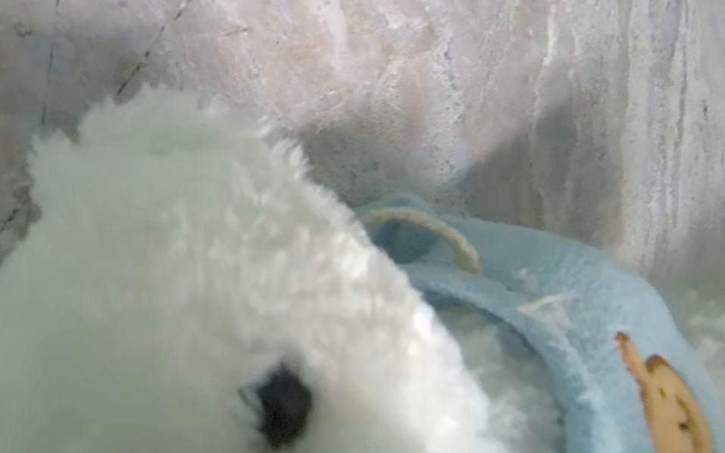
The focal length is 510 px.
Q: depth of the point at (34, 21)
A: In this image, the depth of the point at (34, 21) is roughly 11.7cm.
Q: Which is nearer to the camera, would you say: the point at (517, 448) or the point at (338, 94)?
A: Depth-wise, of the point at (517, 448) and the point at (338, 94), the nearer is the point at (517, 448).
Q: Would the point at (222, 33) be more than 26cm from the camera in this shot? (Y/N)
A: N
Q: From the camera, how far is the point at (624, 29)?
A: By my estimate, the point at (624, 29) is 30.3cm from the camera.
